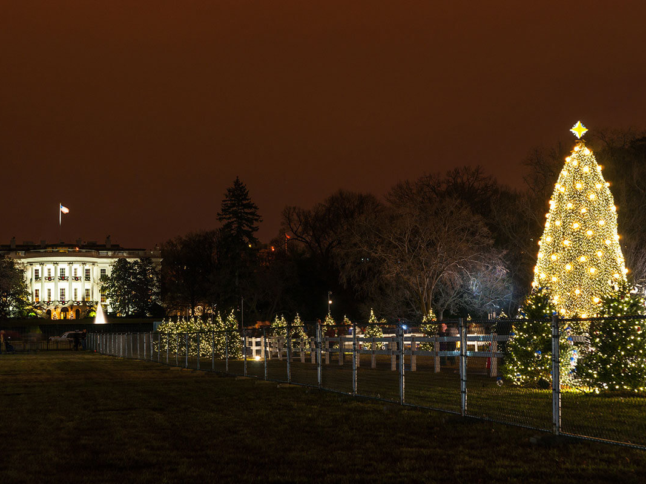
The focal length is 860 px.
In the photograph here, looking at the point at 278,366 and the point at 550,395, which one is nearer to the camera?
the point at 550,395

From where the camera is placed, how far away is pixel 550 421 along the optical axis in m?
11.2

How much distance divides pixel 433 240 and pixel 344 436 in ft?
138

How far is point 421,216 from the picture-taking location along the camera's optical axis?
52.8 m

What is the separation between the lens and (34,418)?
43.7 ft

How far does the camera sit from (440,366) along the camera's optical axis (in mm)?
24580

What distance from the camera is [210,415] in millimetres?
13330

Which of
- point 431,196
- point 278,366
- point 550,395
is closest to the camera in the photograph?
point 550,395

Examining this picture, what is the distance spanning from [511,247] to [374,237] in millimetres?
9908

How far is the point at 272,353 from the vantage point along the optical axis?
115ft

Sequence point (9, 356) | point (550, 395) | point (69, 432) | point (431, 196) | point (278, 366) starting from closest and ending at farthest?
point (69, 432) → point (550, 395) → point (278, 366) → point (9, 356) → point (431, 196)

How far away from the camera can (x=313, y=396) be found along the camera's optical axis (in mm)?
16375

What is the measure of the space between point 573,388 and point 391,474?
374 inches

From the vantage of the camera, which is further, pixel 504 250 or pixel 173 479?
pixel 504 250

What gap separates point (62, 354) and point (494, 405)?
140ft

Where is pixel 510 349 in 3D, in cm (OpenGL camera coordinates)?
(393, -225, -1806)

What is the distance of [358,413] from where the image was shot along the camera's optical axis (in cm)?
1336

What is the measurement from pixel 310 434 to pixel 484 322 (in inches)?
108

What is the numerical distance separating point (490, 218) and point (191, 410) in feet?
169

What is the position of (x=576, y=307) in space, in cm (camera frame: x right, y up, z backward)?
(592, -153, -2016)

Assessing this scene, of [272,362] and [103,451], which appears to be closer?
[103,451]

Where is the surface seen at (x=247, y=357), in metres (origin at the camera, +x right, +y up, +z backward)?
(-3.23, -4.98, -36.85)

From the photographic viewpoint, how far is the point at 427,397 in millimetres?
15231
